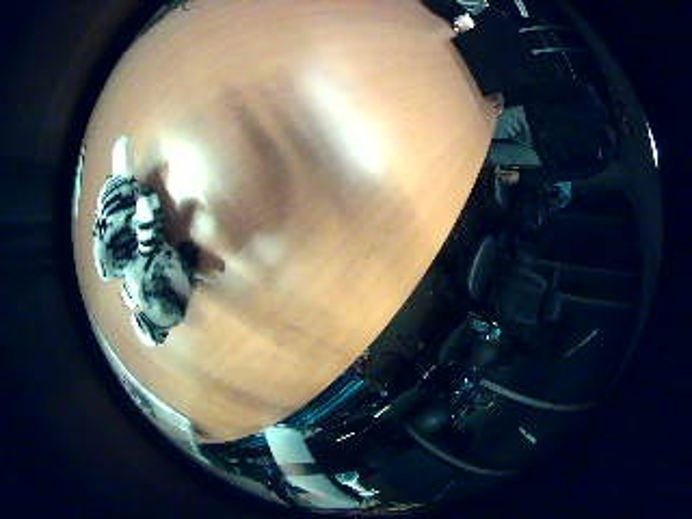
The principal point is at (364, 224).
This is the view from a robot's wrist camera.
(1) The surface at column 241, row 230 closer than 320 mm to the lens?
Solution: yep
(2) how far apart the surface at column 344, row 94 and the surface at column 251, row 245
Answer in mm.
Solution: 214 mm
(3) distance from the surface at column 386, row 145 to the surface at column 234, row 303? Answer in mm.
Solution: 273 mm
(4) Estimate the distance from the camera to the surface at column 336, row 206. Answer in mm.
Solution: 184 mm
